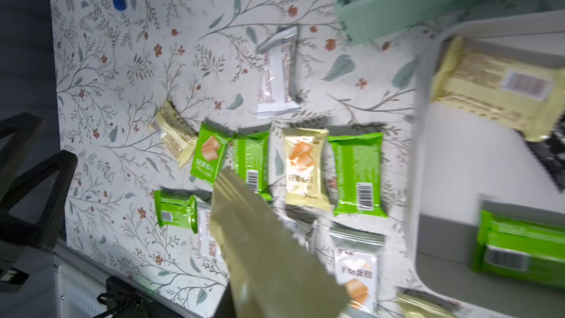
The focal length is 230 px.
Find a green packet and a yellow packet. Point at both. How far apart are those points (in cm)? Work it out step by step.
Green packet: at (539, 255), depth ≈ 17.6 cm
Yellow packet: at (504, 86), depth ≈ 17.5 cm
Gap in the image plane ≈ 12.3 cm
Depth gap = 17.6 − 17.5 = 0.1 cm
Straight-line distance = √(gap in the image plane² + depth gap²) = √(12.3² + 0.1²) = 12.3 cm
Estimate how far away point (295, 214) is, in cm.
27.8
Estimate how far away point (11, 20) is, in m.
0.414
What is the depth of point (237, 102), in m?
0.301
